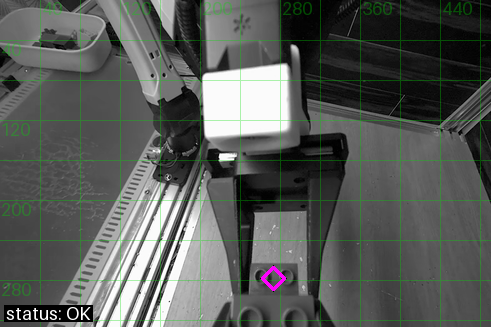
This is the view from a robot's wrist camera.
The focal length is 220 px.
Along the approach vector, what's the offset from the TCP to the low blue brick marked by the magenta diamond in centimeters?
1.0cm

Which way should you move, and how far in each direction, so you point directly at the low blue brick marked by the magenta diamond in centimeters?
0.3cm right; 1.0cm up

